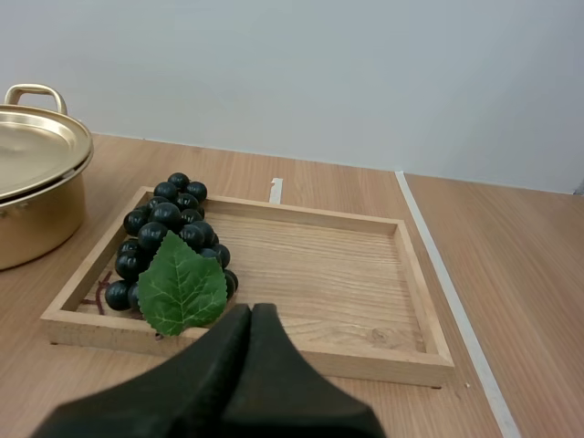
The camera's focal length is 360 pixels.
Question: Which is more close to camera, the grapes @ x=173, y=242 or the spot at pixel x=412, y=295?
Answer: the grapes @ x=173, y=242

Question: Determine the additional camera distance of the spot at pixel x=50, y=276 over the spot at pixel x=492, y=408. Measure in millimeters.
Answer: 43 mm

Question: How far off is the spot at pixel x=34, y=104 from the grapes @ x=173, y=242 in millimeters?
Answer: 385 mm

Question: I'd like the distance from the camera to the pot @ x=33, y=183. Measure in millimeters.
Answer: 236 mm

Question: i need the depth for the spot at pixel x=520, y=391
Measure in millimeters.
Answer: 241 mm

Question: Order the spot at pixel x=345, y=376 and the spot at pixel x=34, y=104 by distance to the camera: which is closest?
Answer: the spot at pixel x=345, y=376

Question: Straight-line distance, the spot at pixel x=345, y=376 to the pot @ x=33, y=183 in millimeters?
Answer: 246 mm

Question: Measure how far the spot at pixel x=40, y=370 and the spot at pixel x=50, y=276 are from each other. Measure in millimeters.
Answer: 83 mm

